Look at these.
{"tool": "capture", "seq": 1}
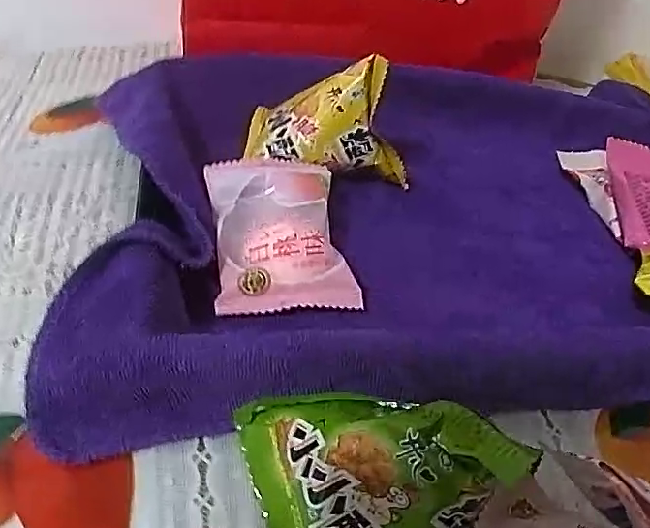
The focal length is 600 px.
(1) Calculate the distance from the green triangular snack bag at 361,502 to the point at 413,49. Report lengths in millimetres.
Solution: It comes to 284 millimetres.
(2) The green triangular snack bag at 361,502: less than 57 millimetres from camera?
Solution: No
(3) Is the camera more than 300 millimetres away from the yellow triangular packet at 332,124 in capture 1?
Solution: No
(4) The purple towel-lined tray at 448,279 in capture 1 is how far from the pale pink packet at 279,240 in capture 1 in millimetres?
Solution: About 74 millimetres apart.
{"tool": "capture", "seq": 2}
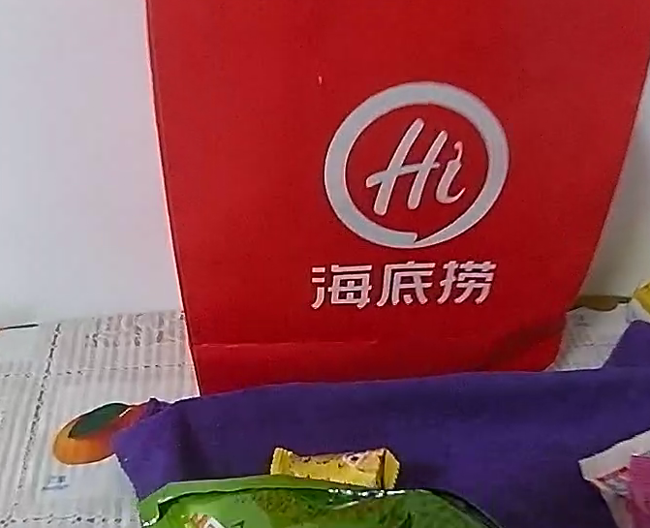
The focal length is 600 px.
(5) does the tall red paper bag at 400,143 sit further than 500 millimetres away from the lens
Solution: No
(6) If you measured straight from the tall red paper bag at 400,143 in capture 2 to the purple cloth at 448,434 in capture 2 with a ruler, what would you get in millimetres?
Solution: 164 millimetres
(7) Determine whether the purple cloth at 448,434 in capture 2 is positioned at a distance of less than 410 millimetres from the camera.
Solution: Yes
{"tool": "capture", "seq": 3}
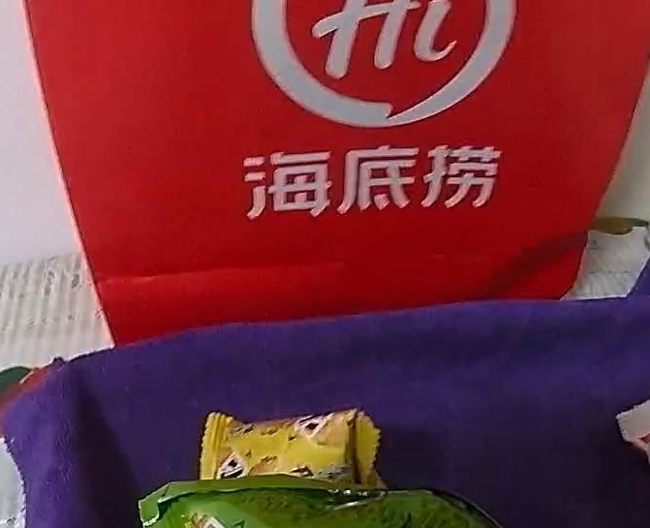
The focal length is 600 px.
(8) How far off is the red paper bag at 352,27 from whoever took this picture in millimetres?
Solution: The depth is 181 millimetres.
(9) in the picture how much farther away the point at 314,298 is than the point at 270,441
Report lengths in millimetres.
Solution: Looks like 72 millimetres.
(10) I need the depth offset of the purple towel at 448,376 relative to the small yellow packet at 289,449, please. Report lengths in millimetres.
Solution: It's 76 millimetres deeper.
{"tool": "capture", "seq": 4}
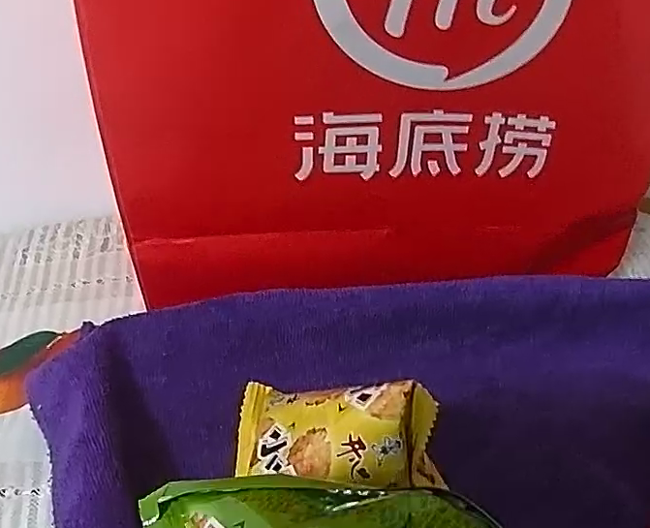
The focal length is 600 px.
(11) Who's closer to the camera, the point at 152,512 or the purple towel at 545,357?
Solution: The point at 152,512 is closer.
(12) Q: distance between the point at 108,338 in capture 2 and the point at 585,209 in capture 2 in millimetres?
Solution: Just about 315 millimetres.
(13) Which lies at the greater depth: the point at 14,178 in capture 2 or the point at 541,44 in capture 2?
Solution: The point at 14,178 in capture 2 is the more distant one.
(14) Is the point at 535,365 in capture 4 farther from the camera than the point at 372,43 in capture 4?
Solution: Yes
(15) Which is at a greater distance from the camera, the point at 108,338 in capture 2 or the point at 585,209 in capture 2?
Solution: The point at 108,338 in capture 2, by depth.
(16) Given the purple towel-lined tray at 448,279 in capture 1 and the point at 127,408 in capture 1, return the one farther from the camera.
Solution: I think the purple towel-lined tray at 448,279 in capture 1.
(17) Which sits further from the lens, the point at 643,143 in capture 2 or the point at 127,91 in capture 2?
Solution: The point at 643,143 in capture 2, I'd say.
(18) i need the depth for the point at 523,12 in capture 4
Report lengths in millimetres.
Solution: Around 177 millimetres.
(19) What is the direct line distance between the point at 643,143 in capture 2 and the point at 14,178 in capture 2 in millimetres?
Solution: I get 448 millimetres.
